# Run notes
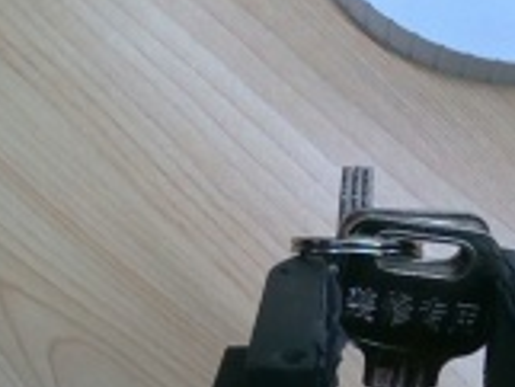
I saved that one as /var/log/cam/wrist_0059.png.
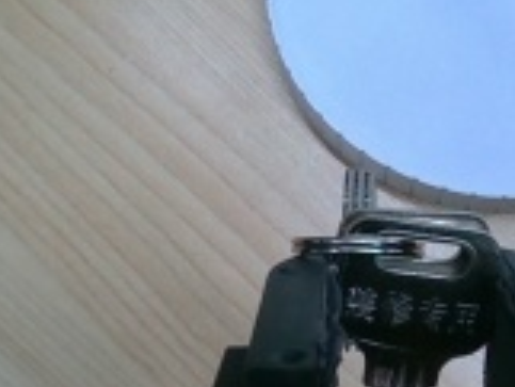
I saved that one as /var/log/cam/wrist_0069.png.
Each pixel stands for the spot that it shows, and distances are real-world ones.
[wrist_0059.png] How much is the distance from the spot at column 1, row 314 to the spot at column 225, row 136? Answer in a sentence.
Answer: The distance from the spot at column 1, row 314 to the spot at column 225, row 136 is 9.8 centimeters.
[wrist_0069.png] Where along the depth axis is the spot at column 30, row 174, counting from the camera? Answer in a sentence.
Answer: The spot at column 30, row 174 appears at a camera distance of 26.7 centimeters.
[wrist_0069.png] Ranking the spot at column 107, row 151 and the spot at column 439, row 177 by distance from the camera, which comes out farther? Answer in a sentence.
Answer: Between the spot at column 107, row 151 and the spot at column 439, row 177, the greater distance from the camera belongs to the spot at column 107, row 151.
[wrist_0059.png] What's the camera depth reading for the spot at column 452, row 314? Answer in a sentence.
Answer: The camera is separated from the spot at column 452, row 314 by 10.2 centimeters.
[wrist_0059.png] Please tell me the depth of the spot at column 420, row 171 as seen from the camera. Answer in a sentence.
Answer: Seen from the camera, the spot at column 420, row 171 lies at a depth of 24.4 centimeters.
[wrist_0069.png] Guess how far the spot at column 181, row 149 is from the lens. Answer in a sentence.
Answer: The scene depth at the spot at column 181, row 149 is 26.1 centimeters.
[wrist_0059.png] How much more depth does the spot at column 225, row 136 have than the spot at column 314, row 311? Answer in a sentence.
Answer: The offset in depth of the spot at column 225, row 136 relative to the spot at column 314, row 311 is 17.0 centimeters.
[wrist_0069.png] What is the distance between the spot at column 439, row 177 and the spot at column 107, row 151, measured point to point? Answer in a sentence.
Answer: The direct distance between the spot at column 439, row 177 and the spot at column 107, row 151 works out to 12.0 centimeters.
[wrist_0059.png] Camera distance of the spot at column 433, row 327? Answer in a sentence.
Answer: In camera coordinates, the spot at column 433, row 327 has a depth of 10.3 centimeters.
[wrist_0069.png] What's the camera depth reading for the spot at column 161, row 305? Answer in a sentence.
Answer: Seen from the camera, the spot at column 161, row 305 lies at a depth of 24.4 centimeters.
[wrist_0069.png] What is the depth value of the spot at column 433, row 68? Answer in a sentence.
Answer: The distance from the camera to the spot at column 433, row 68 is 24.4 centimeters.
